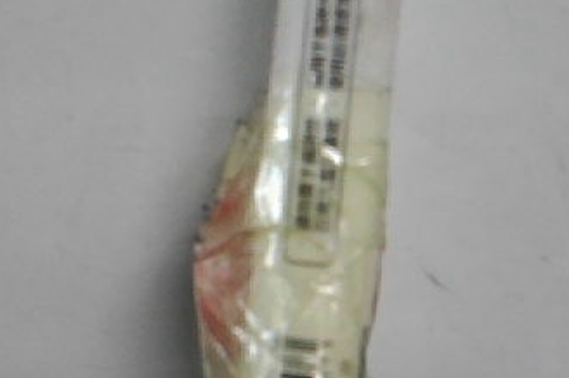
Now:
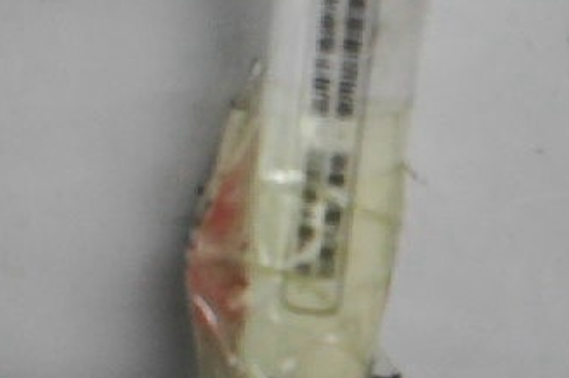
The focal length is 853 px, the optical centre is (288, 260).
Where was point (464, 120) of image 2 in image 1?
[479, 238]
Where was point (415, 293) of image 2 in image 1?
out of view
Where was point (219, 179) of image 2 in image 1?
moved
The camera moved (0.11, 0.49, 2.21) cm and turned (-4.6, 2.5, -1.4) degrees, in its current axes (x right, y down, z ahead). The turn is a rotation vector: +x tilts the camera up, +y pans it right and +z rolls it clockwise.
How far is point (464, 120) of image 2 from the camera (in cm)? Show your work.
Match in image 1: (479, 238)
Lens distortion: small
Without the rotation = (479, 238) rotated by (4.6, -2.5, 1.4) degrees = (442, 174)
Shift in y = 174 - 120 = 54 px
Pixels from centre = 174 - 260 = -86 px
Depth = (focal length · move down - pixels from centre · move ahead) / shift = (853 · 0.49 - (-86) · 2.21) / 54 = (417.97 - (-190.06)) / 54 = 608.03 / 54 = 11.3 cm
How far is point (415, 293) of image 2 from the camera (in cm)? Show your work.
Match in image 1: out of view, so can't triangulate
Depth ≈ 12.6 cm
